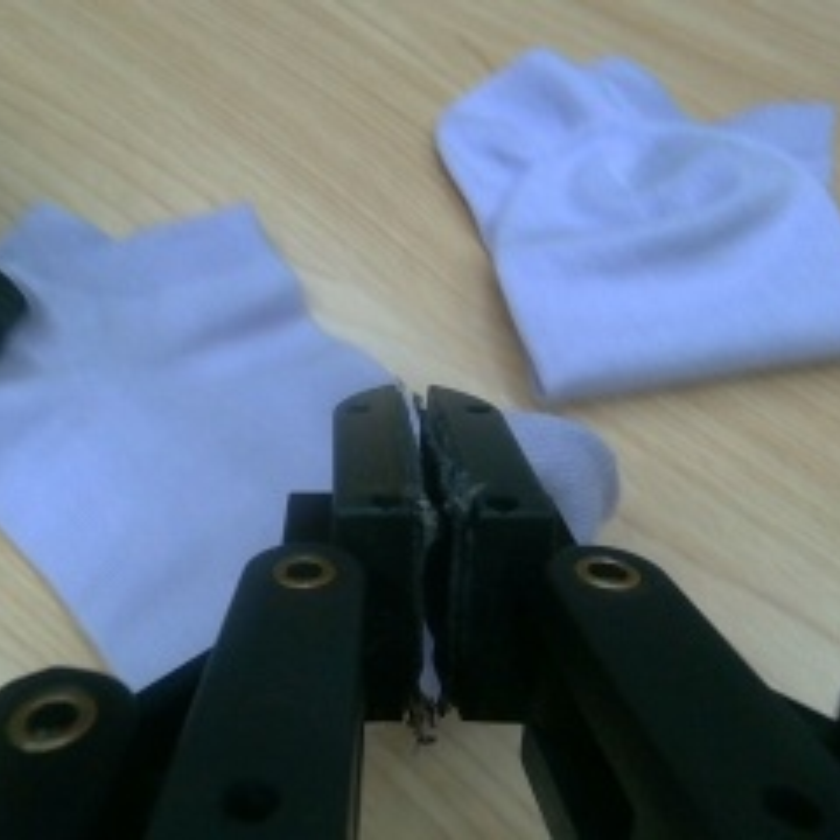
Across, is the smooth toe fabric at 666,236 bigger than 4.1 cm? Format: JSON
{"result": true}

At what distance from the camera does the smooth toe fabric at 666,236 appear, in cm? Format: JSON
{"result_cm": 17.2}

